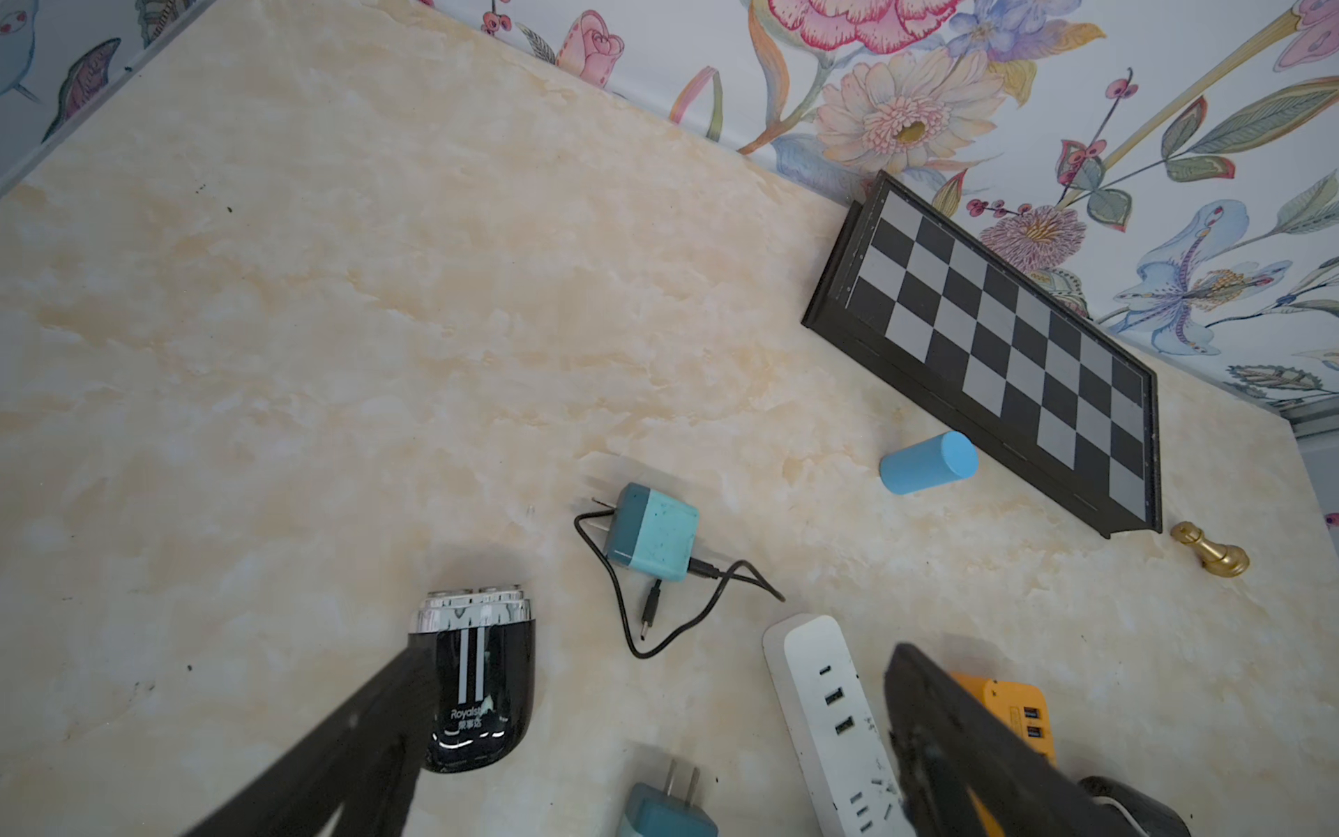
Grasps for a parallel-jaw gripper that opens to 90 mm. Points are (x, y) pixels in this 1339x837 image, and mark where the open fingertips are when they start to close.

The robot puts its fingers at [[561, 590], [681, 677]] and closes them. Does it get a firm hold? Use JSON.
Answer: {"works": false, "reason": "misses"}

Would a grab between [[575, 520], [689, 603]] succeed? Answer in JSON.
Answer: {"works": true}

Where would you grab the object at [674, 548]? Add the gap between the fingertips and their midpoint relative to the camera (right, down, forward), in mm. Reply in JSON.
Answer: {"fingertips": [[608, 604], [672, 480]], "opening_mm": 77, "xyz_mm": [-12, 71, 276]}

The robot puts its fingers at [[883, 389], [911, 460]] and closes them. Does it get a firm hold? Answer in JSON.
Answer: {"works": false, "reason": "finger_hits_object"}

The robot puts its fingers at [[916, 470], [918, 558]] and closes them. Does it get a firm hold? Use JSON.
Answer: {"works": false, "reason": "finger_hits_object"}

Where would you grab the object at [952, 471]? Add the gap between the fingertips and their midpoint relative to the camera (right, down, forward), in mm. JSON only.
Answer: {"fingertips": [[907, 430], [939, 503]], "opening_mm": 51, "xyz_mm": [183, 38, 331]}

